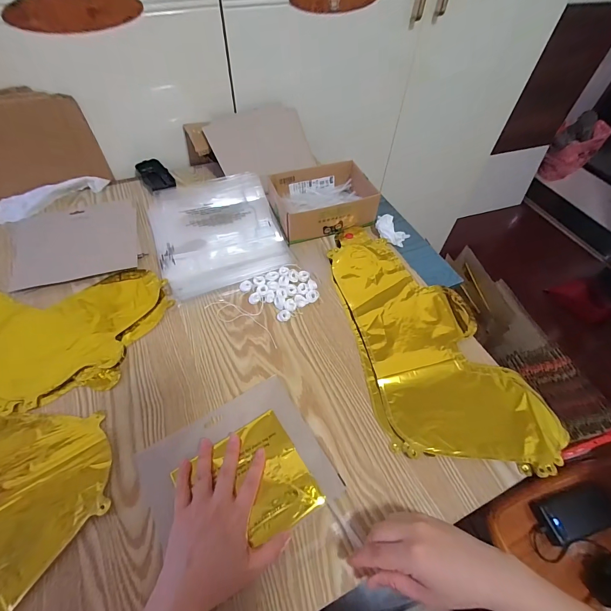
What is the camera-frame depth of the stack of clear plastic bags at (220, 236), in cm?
59.8
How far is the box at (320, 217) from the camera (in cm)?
62.0
